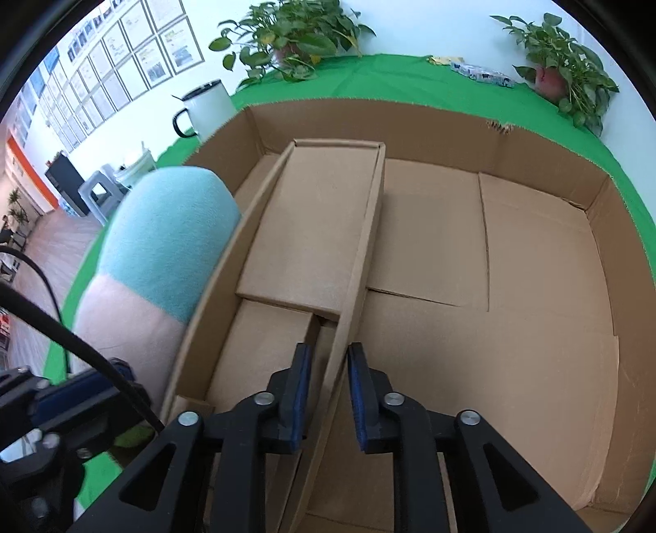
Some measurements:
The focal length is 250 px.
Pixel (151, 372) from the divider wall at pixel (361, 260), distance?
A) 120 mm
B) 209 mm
A

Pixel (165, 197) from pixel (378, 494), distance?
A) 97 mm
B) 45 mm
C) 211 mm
C

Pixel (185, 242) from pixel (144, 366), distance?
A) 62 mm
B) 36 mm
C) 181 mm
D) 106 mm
A

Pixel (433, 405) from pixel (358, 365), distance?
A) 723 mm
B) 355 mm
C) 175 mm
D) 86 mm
D

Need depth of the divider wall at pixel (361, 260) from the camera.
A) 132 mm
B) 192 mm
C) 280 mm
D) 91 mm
A

